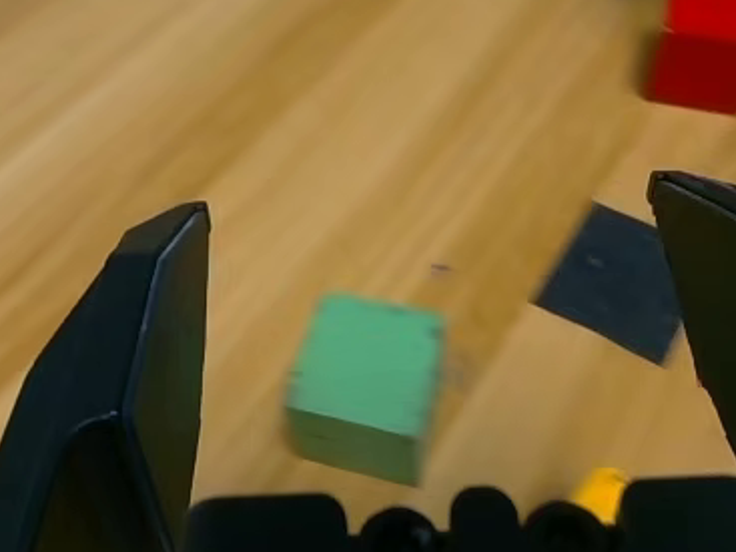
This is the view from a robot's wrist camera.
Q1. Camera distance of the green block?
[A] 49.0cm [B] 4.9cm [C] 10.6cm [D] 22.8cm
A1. D

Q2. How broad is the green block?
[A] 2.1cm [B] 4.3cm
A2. B

